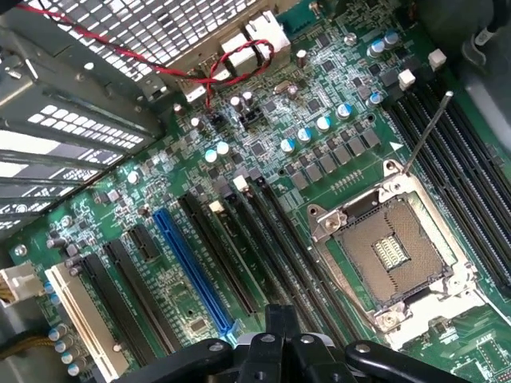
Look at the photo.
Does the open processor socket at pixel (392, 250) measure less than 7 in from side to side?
Yes
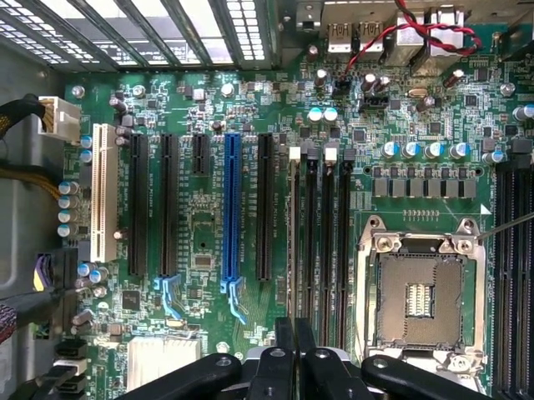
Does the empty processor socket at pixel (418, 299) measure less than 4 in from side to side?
Yes
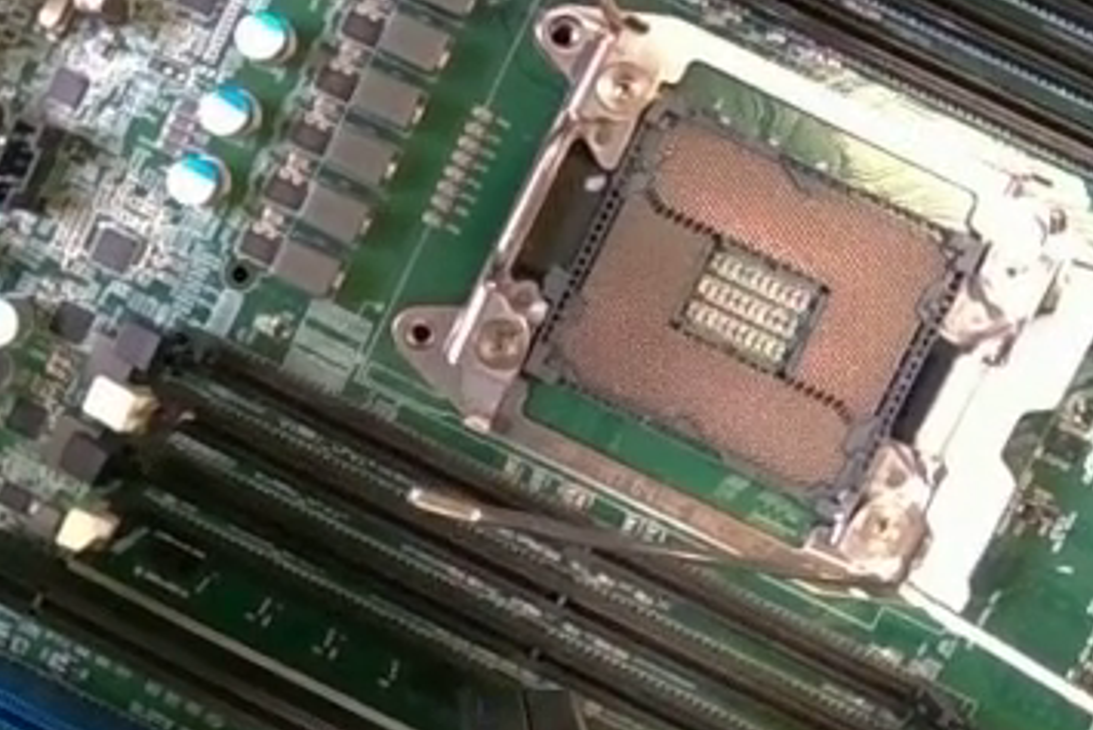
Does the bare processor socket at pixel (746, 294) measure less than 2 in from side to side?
No
